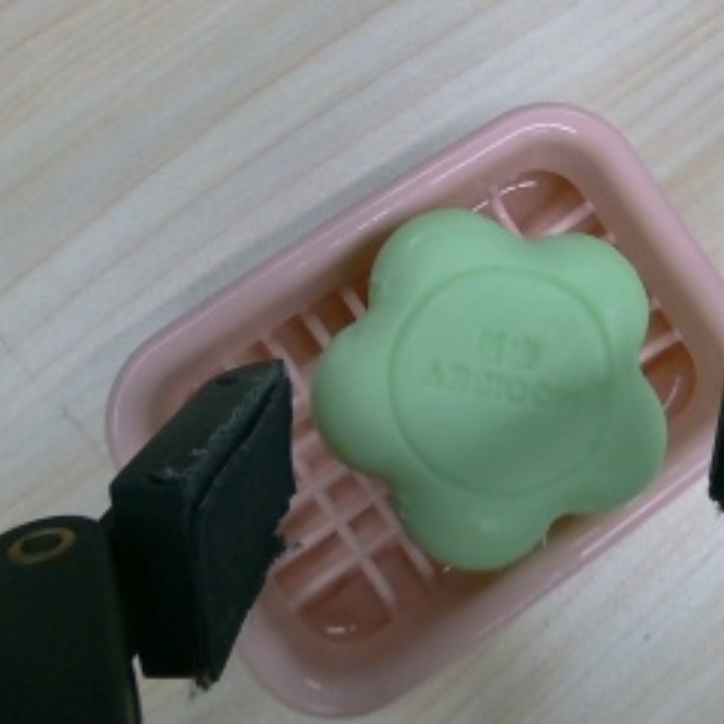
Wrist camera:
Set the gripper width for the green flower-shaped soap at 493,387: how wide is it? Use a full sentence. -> The true width of the green flower-shaped soap at 493,387 is 6.0 cm.
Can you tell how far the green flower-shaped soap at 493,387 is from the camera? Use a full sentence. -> The camera is separated from the green flower-shaped soap at 493,387 by 11.3 cm.
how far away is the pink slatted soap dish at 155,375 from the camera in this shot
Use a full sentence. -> The scene depth at the pink slatted soap dish at 155,375 is 13.3 cm.
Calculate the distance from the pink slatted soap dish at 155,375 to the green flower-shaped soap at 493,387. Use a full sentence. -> A string stretched from the pink slatted soap dish at 155,375 to the green flower-shaped soap at 493,387 would measure 7.0 cm.
